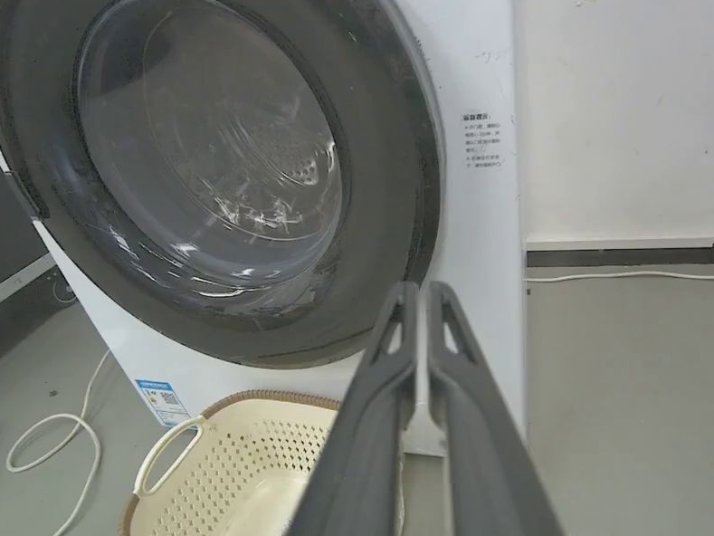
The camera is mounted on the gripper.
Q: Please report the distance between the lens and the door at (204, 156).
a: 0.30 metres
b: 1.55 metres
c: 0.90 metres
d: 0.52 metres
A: d: 0.52 metres
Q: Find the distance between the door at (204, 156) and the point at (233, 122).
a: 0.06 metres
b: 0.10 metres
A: a: 0.06 metres
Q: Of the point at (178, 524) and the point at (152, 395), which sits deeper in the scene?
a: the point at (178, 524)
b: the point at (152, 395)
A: b: the point at (152, 395)
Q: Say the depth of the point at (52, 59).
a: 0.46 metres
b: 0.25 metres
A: a: 0.46 metres
